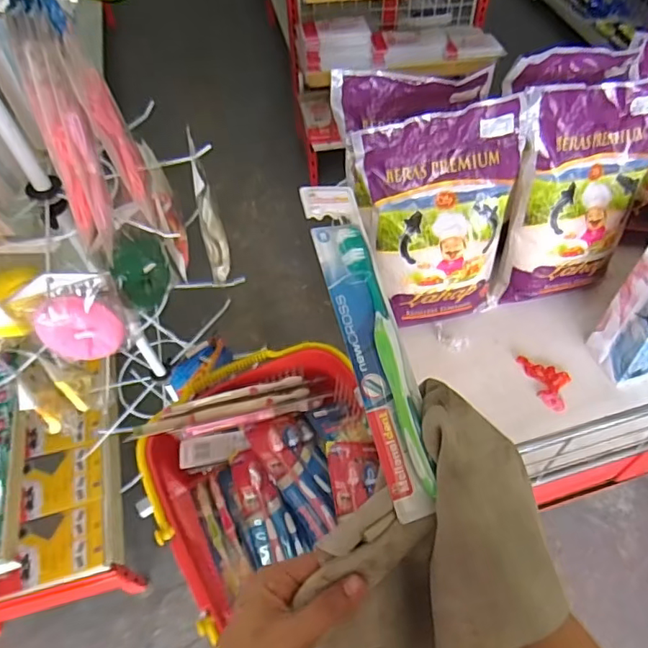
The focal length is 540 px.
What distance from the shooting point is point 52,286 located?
61.1 cm

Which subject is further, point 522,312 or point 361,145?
point 522,312

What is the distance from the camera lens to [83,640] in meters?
1.279

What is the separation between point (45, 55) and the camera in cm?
47.4

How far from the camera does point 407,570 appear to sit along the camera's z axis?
35.7 centimetres

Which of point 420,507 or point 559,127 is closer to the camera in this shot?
point 420,507

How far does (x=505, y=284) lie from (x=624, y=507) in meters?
0.828

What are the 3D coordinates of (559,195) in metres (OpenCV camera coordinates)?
(0.407, -0.220, 0.902)

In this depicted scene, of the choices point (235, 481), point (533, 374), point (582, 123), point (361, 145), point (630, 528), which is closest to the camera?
point (235, 481)

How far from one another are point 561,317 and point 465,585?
86.2 cm

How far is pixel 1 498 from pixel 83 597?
39.7 cm

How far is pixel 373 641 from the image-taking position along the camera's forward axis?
1.100 feet

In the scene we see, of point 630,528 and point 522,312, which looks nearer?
point 522,312

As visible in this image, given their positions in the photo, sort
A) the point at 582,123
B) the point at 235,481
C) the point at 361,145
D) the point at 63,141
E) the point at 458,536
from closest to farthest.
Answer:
1. the point at 458,536
2. the point at 63,141
3. the point at 235,481
4. the point at 361,145
5. the point at 582,123

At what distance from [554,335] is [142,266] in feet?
2.496

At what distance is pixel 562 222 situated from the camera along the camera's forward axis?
930 millimetres

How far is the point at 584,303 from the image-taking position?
3.605ft

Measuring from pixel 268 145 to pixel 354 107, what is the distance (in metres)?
1.733

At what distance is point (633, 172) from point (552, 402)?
1.416ft

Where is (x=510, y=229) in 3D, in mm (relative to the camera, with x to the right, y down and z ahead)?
(351, -177, 988)

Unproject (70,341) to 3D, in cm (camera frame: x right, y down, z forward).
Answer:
(-29.6, 2.2, 66.7)

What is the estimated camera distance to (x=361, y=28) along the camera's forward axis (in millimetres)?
1916

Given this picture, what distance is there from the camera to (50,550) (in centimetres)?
119.9
